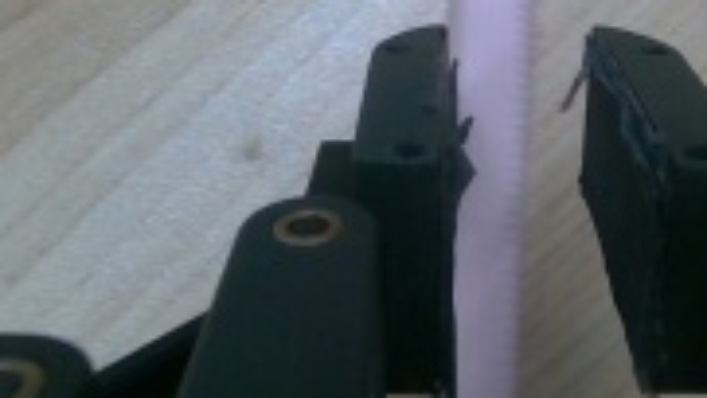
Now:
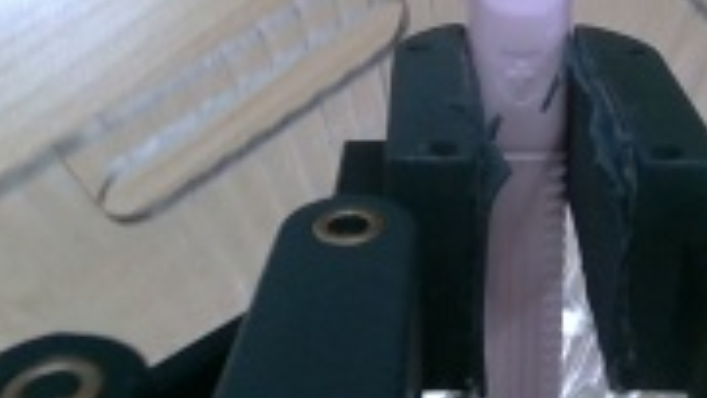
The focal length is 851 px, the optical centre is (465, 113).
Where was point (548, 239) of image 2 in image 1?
moved
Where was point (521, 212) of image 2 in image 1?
moved
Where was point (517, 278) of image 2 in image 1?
moved
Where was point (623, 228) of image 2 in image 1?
on the gripper
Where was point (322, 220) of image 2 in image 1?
on the gripper
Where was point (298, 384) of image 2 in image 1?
on the gripper
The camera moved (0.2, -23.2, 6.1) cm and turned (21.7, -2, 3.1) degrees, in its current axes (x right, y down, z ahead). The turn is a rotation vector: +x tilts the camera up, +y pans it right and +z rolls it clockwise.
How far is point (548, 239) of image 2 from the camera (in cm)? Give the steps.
Same point in image 1: it moved, so can't triangulate
Depth by eye ≈ 10.1 cm
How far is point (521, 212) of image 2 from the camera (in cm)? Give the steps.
Same point in image 1: it moved, so can't triangulate
Depth by eye ≈ 9.9 cm
